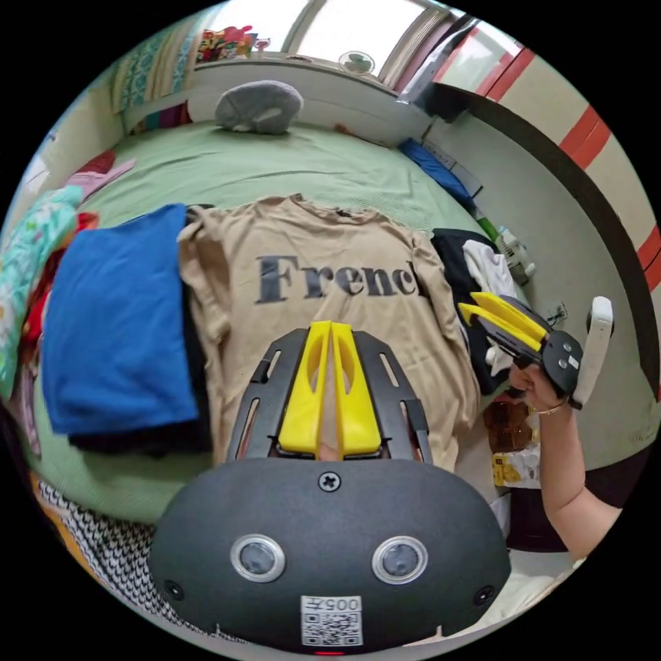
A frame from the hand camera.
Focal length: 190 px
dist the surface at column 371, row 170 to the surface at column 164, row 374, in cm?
94.9 cm
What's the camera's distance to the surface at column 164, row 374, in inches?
5.7 in
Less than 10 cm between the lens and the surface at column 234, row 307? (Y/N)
N
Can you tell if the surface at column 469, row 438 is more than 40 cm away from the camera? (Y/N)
Y
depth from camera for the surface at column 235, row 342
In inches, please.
9.7 in
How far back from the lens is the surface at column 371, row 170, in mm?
638 mm
